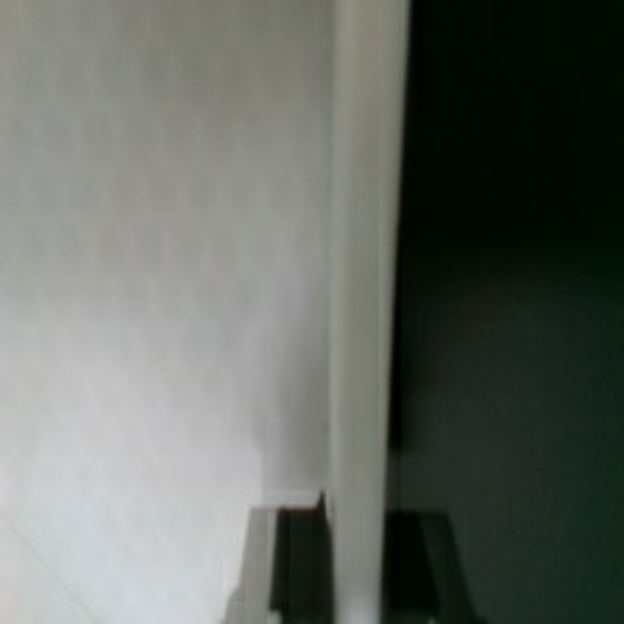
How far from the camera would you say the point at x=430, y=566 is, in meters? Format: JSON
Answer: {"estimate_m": 0.095}
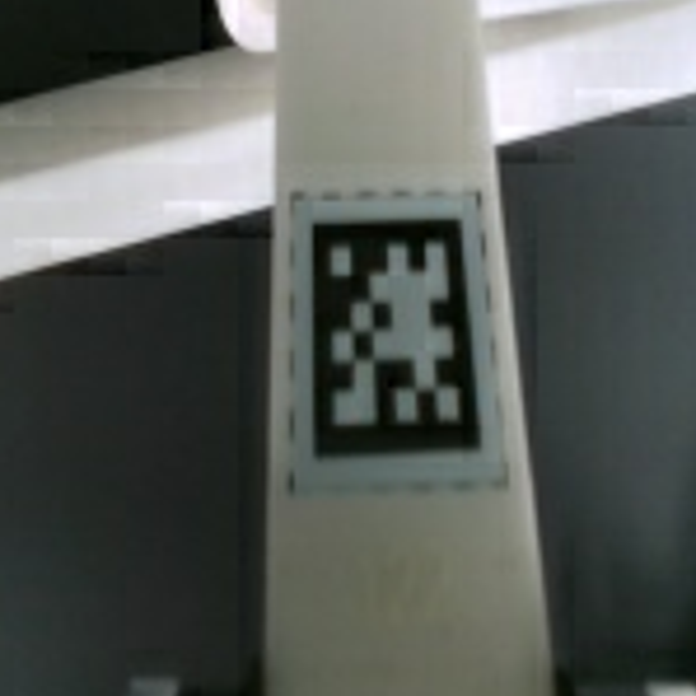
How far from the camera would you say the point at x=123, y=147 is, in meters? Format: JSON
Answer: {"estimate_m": 0.236}
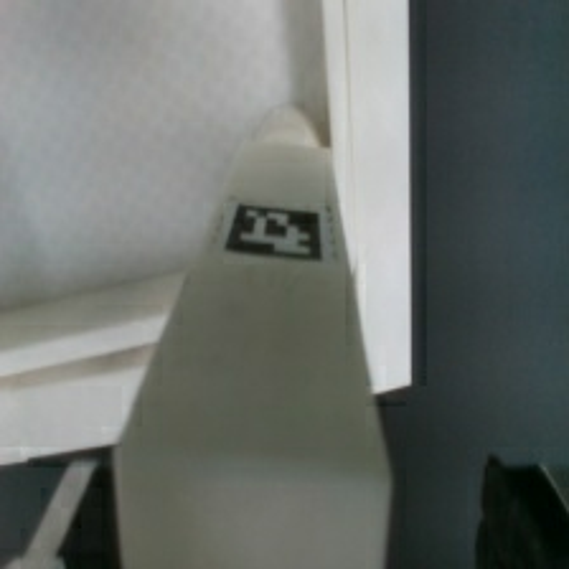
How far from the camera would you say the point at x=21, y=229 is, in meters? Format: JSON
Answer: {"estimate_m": 0.185}
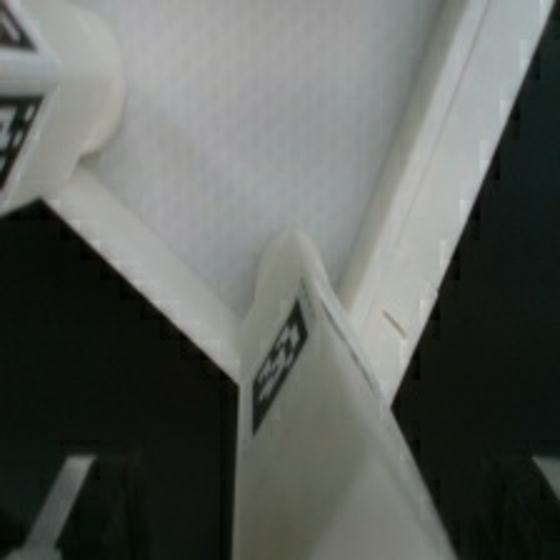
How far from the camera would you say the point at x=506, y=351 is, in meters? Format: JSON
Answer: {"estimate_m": 0.197}
